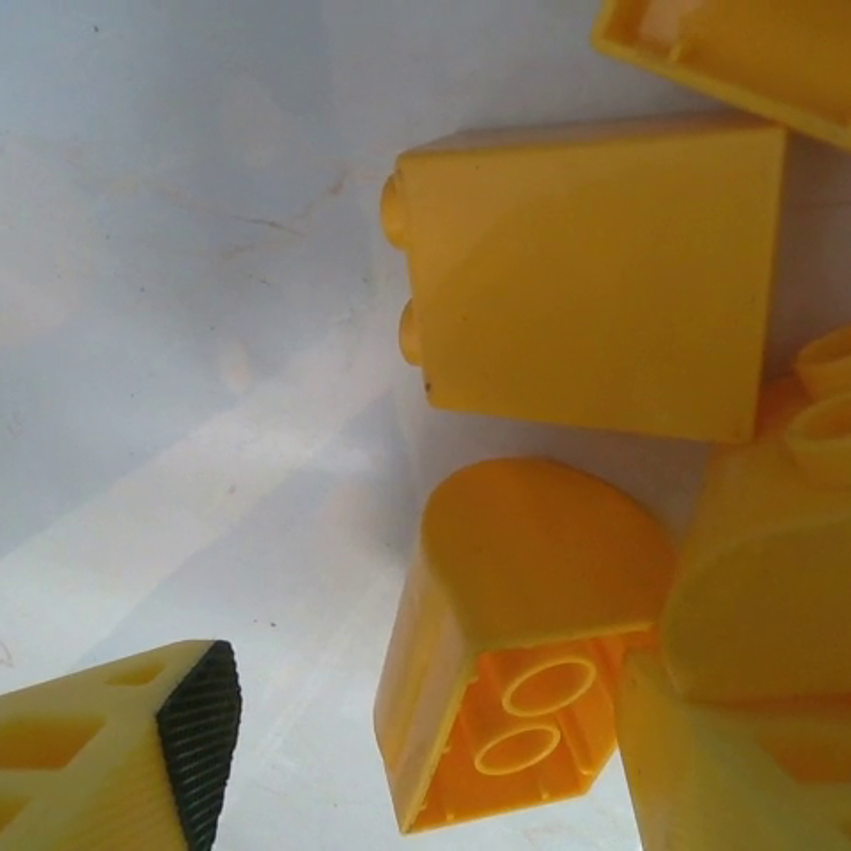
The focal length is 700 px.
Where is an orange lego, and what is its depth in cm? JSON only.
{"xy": [541, 566], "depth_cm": 8.6}
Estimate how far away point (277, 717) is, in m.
0.180
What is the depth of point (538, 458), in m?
0.103
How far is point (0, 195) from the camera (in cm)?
13.0
